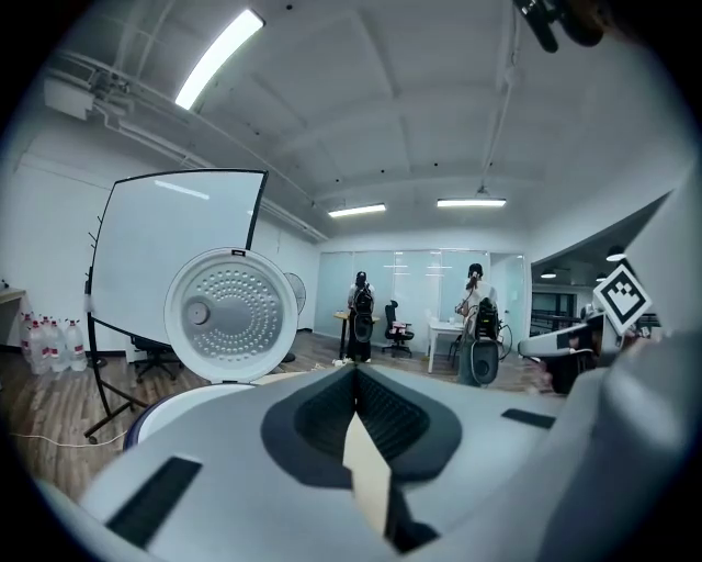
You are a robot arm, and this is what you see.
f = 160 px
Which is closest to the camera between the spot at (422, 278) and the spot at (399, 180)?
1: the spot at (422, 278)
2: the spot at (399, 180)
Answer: 2: the spot at (399, 180)
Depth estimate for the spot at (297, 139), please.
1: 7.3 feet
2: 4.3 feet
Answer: 1: 7.3 feet
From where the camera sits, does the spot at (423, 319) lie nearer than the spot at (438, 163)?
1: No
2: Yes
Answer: 1: No
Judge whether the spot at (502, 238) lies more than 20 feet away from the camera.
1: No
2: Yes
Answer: 1: No
